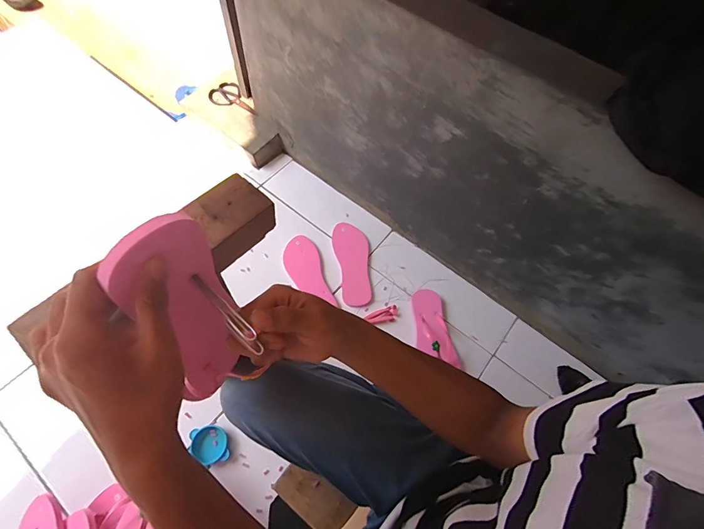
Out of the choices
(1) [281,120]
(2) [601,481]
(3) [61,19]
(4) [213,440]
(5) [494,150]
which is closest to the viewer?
(2) [601,481]

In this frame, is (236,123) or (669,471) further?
(236,123)

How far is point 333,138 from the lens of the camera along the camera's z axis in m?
0.90

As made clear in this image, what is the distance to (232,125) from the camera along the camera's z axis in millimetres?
1079

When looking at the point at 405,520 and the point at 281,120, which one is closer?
the point at 405,520

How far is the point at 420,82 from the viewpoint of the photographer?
63.6 centimetres

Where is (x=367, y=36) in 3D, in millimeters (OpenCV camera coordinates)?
(28, -419, 649)

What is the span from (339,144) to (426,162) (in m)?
0.26

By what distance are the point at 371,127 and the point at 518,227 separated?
38.3 centimetres

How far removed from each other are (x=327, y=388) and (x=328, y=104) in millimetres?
652

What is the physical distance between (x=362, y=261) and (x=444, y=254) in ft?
0.70

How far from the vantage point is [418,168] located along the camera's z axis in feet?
2.56

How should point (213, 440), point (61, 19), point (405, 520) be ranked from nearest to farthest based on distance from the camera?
point (405, 520)
point (213, 440)
point (61, 19)

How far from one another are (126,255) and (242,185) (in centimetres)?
13.9

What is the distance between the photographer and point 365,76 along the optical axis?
2.328ft

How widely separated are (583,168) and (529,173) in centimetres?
8.0

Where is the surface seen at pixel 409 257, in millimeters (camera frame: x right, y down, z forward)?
(155, -18, 945)

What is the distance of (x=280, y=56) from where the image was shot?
82.8cm

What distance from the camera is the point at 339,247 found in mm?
945

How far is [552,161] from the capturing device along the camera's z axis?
569 millimetres

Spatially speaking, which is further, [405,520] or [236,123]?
[236,123]

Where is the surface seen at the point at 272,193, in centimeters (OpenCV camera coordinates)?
(-23.0, -20.3, 101.7)

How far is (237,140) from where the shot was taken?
3.476ft
